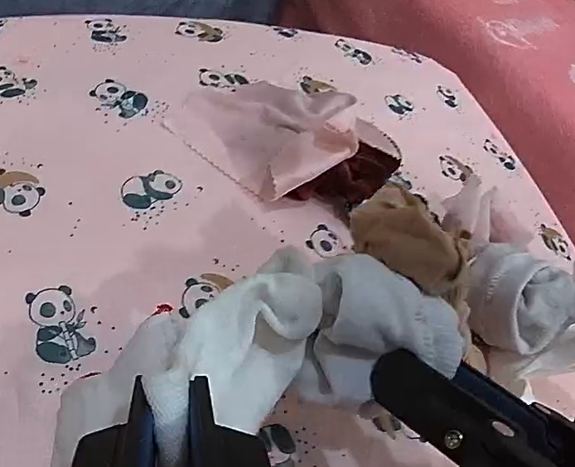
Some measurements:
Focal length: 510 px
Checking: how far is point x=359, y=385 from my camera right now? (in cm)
15.2
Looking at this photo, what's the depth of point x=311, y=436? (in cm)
20.1
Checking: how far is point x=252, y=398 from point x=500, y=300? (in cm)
15.3
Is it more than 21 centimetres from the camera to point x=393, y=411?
No
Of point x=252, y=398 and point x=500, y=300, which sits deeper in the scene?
point x=500, y=300
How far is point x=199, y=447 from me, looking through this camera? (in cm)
8.6
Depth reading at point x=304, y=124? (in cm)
26.2
